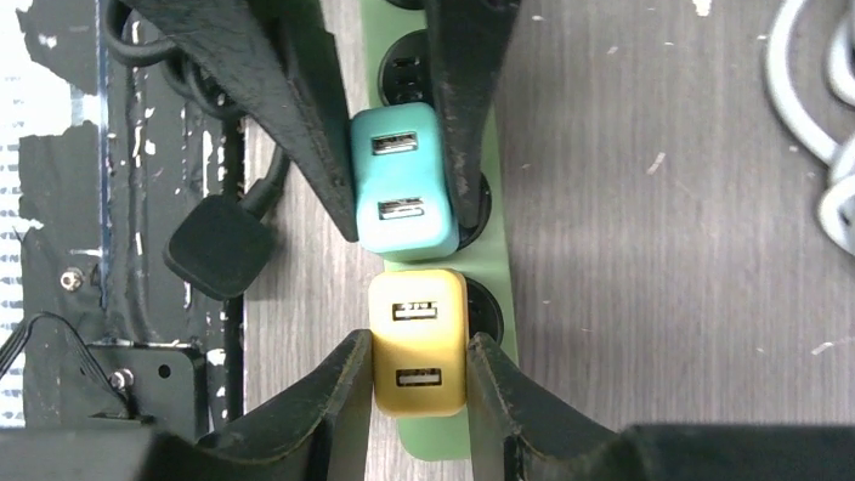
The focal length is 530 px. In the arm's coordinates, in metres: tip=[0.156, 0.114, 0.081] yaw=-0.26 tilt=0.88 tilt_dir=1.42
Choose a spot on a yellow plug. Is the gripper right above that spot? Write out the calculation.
Yellow plug: pixel (418, 298)
Where the gripper would land: (417, 343)
Error right in the picture ≈ 0.002 m
Error up in the picture ≈ 0.013 m
Picture right, in the arm's axes = (cos(yaw), sin(yaw)) = (cos(-0.26), sin(-0.26)) = (0.966, -0.257)
Picture up, in the arm's axes = (-sin(yaw), cos(yaw)) = (0.257, 0.966)
Move = error right · picture right + error up · picture up = 0.002 · (0.966, -0.257) + 0.013 · (0.257, 0.966) = (0.005, 0.012) m
Goal = tip + move = (0.156, 0.114) + (0.005, 0.012) = (0.161, 0.126) m
Length of the move = √(0.005² + 0.012²) = 0.013 m
Lined up (within 0.02 m)? 0.013 < 0.02, so yes
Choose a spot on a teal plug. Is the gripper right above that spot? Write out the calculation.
Teal plug: pixel (407, 227)
Where the gripper would land: (417, 343)
Error right in the picture ≈ -0.001 m
Error up in the picture ≈ 0.032 m
Picture right, in the arm's axes = (cos(yaw), sin(yaw)) = (cos(-0.26), sin(-0.26)) = (0.966, -0.257)
Picture up, in the arm's axes = (-sin(yaw), cos(yaw)) = (0.257, 0.966)
Move = error right · picture right + error up · picture up = -0.001 · (0.966, -0.257) + 0.032 · (0.257, 0.966) = (0.007, 0.031) m
Goal = tip + move = (0.156, 0.114) + (0.007, 0.031) = (0.163, 0.145) m
Length of the move = √(0.007² + 0.031²) = 0.032 m
Lined up (within 0.02 m)? 0.032 ≥ 0.02, so no
